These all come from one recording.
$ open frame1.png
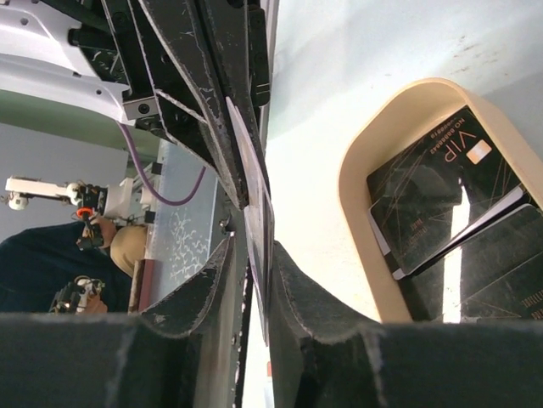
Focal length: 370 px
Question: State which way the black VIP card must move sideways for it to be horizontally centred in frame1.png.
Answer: left

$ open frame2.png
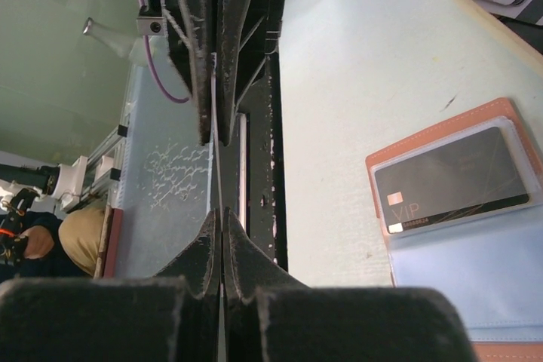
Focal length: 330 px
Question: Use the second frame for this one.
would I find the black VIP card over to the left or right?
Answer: right

